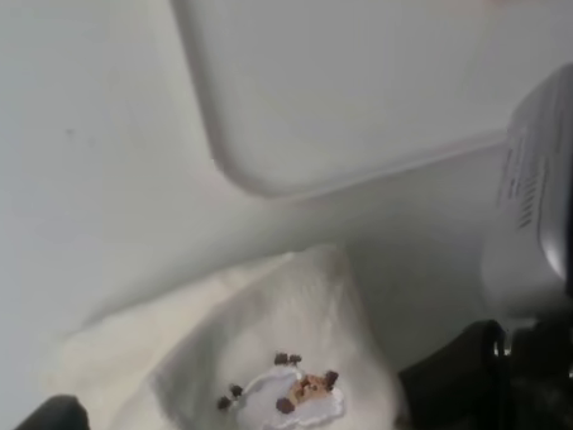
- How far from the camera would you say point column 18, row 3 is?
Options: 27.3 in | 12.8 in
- 12.8 in
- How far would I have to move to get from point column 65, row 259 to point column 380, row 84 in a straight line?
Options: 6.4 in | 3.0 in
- 6.4 in
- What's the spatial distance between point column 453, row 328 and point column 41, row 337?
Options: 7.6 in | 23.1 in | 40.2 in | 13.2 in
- 7.6 in
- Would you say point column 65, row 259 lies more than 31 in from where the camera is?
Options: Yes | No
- No
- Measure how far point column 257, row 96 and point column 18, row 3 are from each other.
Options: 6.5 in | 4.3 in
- 4.3 in
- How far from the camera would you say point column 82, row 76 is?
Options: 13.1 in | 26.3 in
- 13.1 in
